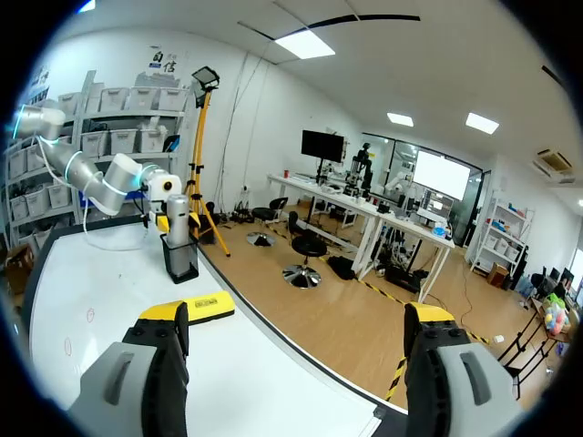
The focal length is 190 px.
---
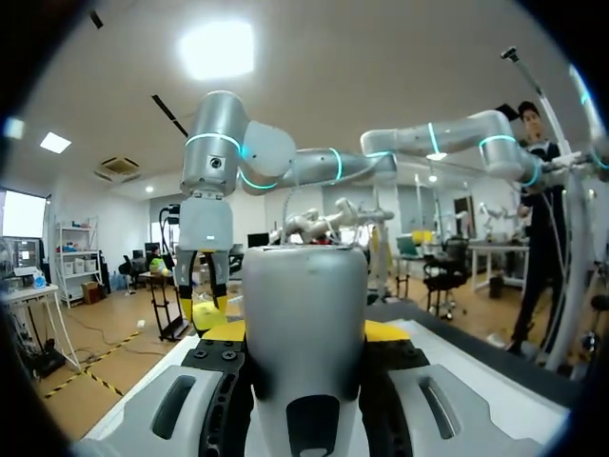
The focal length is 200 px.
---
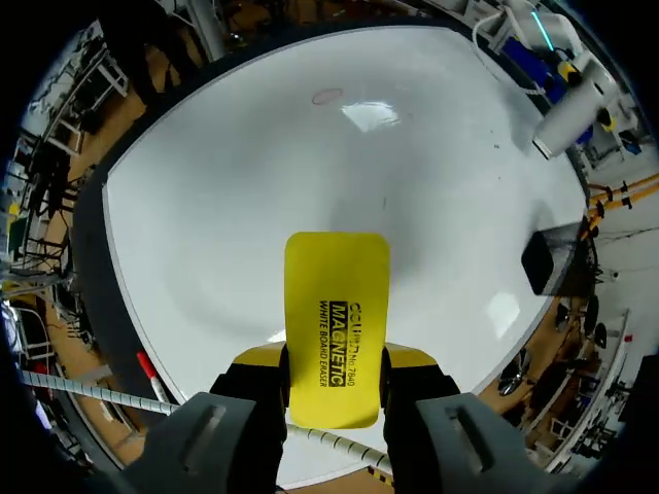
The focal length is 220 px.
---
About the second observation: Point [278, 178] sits 0.376 m from the camera.
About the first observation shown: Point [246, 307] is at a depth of 0.369 m.
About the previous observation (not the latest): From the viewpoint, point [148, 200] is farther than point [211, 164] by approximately 4.076 m.
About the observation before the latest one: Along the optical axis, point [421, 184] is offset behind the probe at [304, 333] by 4.282 m.
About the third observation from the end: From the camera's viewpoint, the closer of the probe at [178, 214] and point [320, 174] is the probe at [178, 214].
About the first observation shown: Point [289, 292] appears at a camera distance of 1.558 m.
